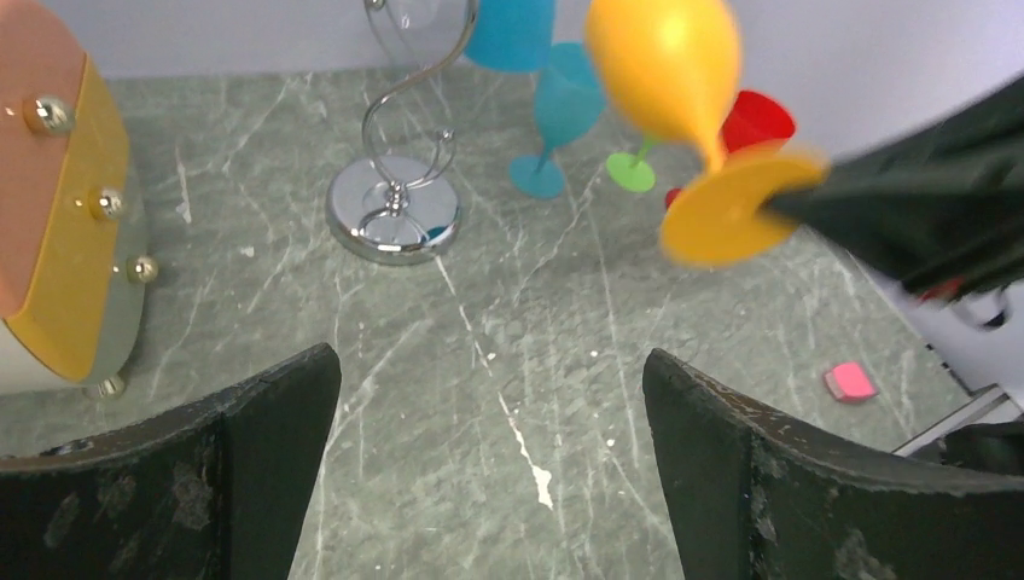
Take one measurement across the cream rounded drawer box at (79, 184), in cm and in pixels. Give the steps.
True size ≈ 22.9 cm
Endpoints: (79, 46), (79, 387)
Size in pixels = 387 - 46 = 341 px
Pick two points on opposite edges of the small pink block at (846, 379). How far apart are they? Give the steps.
True size ≈ 4.7 cm
Endpoints: (837, 366), (861, 402)
Size in pixels = sqrt((861 - 837)^2 + (402 - 366)^2) = 43 px
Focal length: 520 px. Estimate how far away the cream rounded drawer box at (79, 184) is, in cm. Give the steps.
Distance from the camera = focal length * true size / size in pixels = 520 * 22.9 / 341 = 34.9 cm
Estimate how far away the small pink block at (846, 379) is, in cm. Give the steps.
Distance from the camera = focal length * true size / size in pixels = 520 * 4.7 / 43 = 56.8 cm
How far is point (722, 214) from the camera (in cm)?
23.5
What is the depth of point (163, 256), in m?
0.48
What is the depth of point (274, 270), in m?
0.51
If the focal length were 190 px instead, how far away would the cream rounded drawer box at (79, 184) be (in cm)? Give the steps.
Distance from the camera = focal length * true size / size in pixels = 190 * 22.9 / 341 = 12.8 cm
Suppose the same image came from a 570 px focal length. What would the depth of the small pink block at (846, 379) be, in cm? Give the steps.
Distance from the camera = focal length * true size / size in pixels = 570 * 4.7 / 43 = 62.3 cm
